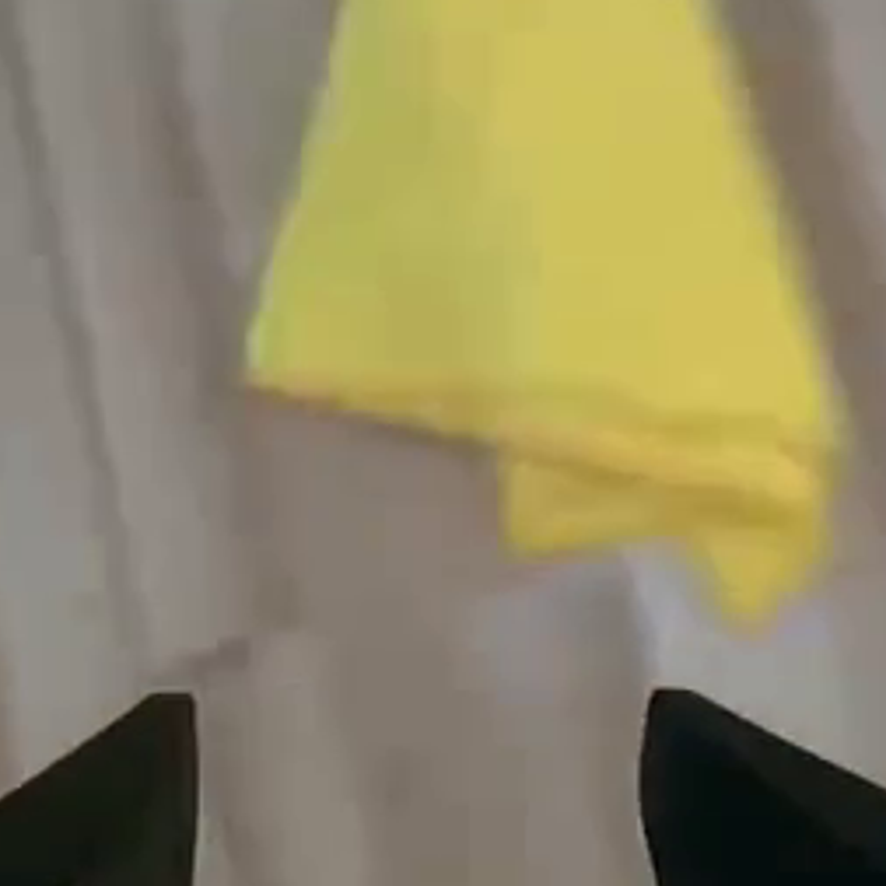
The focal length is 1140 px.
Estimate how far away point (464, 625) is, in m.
0.312
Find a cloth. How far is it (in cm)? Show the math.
Position in the image: (558, 271)
Edges: (303, 162), (808, 293)
Size in the image = sqrt((808 - 303)**2 + (293 - 162)**2) = 522 px
Real size ~ 14.1 cm
Depth = focal length * real size / size in the image = 1140 * 14.1 / 522 = 30.8 cm
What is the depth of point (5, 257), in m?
0.333
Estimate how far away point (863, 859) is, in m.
0.071
